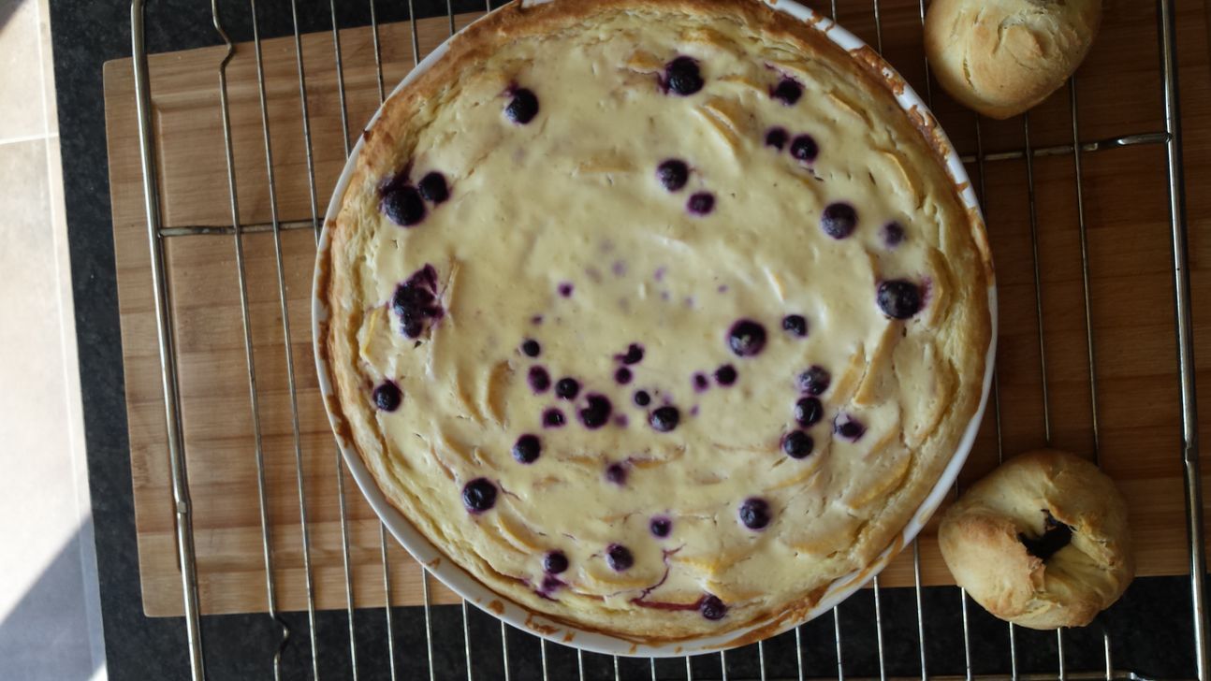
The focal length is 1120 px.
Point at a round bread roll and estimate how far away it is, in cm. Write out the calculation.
Pixel: (1041, 542)
Edge pixels: (939, 532), (1130, 547)
Apparent span = √((1130 - 939)² + (547 - 532)²) = 192 px
Actual span ≈ 8.2 cm
Distance = focal length · actual span / apparent span = 1120 · 8.2 / 192 = 47.8 cm
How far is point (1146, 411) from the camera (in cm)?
52.2
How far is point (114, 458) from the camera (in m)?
0.614
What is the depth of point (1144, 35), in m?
0.512
